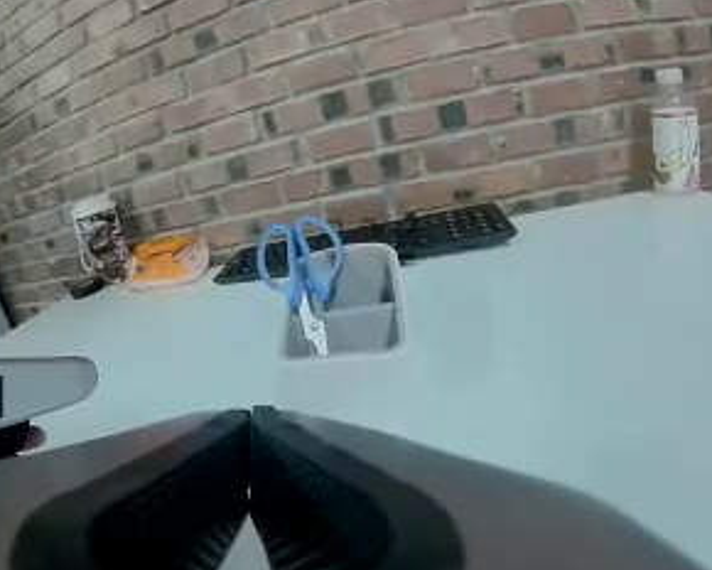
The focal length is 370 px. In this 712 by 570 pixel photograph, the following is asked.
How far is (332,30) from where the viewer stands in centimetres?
49.4

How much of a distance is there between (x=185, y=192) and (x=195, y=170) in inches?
1.96

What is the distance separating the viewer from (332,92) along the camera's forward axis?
1.757 ft

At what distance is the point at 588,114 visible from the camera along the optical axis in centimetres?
53.7

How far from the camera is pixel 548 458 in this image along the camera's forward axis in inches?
8.59

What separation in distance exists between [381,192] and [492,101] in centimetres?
22.4

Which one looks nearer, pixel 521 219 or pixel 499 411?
pixel 499 411

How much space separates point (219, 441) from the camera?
3.56 inches

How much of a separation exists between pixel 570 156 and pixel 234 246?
1.959 feet

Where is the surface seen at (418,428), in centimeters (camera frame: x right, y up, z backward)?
(4.5, -9.8, -25.9)

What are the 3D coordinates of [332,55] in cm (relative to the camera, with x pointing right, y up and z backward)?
(-2.1, 35.1, -51.0)

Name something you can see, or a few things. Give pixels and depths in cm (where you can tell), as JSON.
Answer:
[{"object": "bottle", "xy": [673, 133]}, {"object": "keyboard", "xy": [416, 237], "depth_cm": 51.8}, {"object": "container", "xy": [359, 305]}]

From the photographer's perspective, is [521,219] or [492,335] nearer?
[492,335]

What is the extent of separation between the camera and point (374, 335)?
29.4 centimetres

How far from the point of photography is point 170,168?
0.598 m

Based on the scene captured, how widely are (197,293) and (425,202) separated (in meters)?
0.396

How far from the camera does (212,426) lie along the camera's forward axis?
0.312ft

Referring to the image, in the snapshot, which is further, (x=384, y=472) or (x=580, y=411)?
(x=580, y=411)
